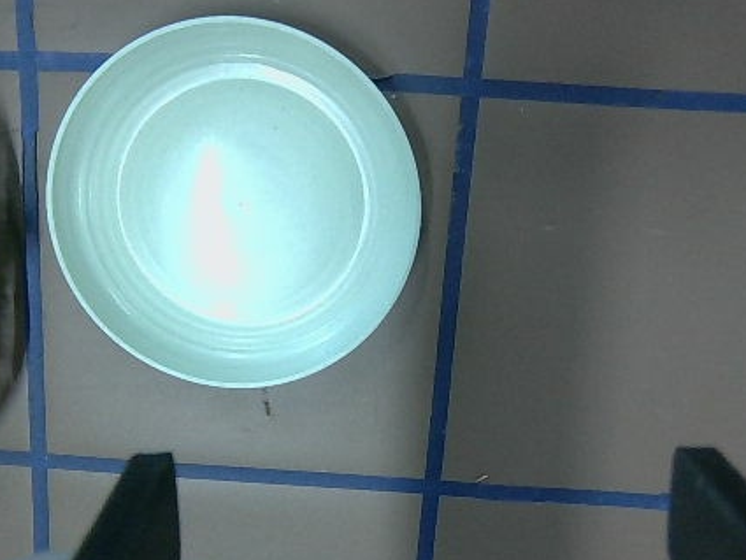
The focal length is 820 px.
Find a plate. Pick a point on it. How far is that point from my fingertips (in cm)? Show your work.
Where the fingertips would meet: pixel (422, 468), depth ~ 15.9 cm
Plate: pixel (234, 179), depth ~ 44.6 cm
Ahead = object depth - fingertip depth = 44.6 - 15.9 = 28.7 cm
Right of the fingertips ~ -8.2 cm
Down from the fingertips ~ -8.7 cm
Total distance = sqrt(ahead**2 + right**2 + down**2) = sqrt(28.7**2 + (-8.2)**2 + (-8.7)**2) = 31.1 cm
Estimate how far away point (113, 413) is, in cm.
48.9
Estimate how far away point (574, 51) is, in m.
0.433
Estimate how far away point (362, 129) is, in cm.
43.1
